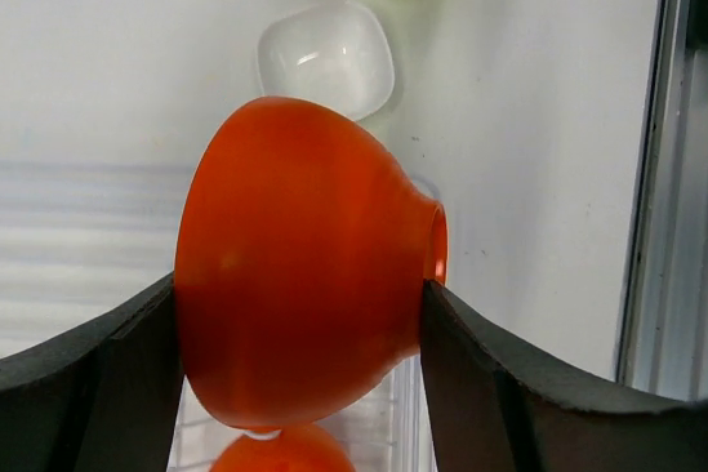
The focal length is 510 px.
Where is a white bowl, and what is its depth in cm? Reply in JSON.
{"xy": [325, 56], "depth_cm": 42.8}
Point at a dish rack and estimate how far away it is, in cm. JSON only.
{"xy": [30, 249], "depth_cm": 43.1}
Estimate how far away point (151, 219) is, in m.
0.427
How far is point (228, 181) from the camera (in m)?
0.131
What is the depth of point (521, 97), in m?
0.420
